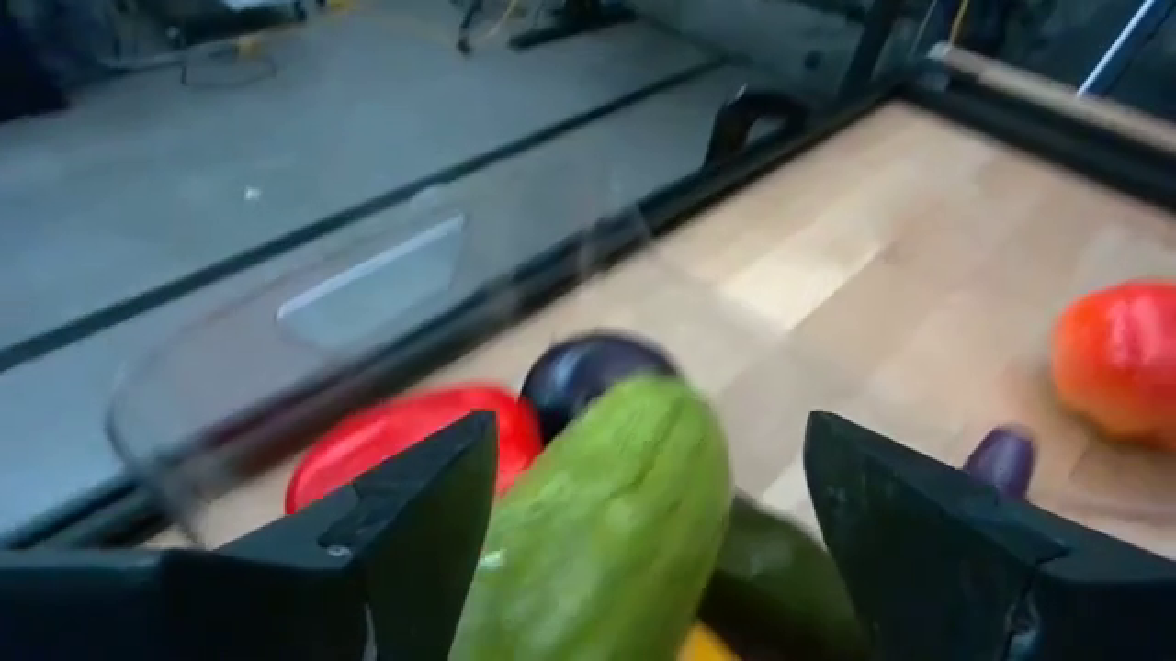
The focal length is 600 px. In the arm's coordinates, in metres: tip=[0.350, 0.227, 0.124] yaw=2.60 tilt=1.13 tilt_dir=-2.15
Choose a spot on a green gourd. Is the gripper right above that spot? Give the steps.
Green gourd: at (610, 516)
Spot straight below the gripper: (632, 503)
Offset right in the picture ~ -0.005 m
Offset up in the picture ~ -0.003 m
Picture right, in the arm's axes = (cos(yaw), sin(yaw)) = (cos(2.60), sin(2.60)) = (-0.857, 0.516)
Picture up, in the arm's axes = (-sin(yaw), cos(yaw)) = (-0.516, -0.857)
Move = offset right * picture right + offset up * picture up = -0.005 * (-0.857, 0.516) + (-0.003) * (-0.516, -0.857) = (0.006, 0.000) m
New position = tip + move = (0.350, 0.227) + (0.006, 0.000) = (0.356, 0.227) m
Length of the move = sqrt(0.006**2 + 0.000**2) = 0.006 m
Lined up (within 0.02 m)? 0.006 < 0.02, so yes
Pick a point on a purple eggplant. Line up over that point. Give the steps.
Purple eggplant: at (1002, 459)
Spot straight below the gripper: (632, 503)
Offset right in the picture ~ 0.104 m
Offset up in the picture ~ 0.025 m
Picture right, in the arm's axes = (cos(yaw), sin(yaw)) = (cos(2.60), sin(2.60)) = (-0.857, 0.516)
Picture up, in the arm's axes = (-sin(yaw), cos(yaw)) = (-0.516, -0.857)
Move = offset right * picture right + offset up * picture up = 0.104 * (-0.857, 0.516) + 0.025 * (-0.516, -0.857) = (-0.102, 0.032) m
New position = tip + move = (0.350, 0.227) + (-0.102, 0.032) = (0.248, 0.259) m
Length of the move = sqrt((-0.102)**2 + 0.032**2) = 0.107 m
Lined up before the move (within 0.02 m)? 0.107 >= 0.02, so no
